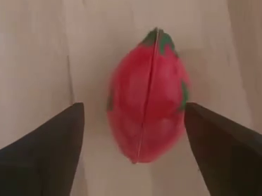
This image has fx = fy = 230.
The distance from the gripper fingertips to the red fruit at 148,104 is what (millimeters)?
approximately 9 millimeters
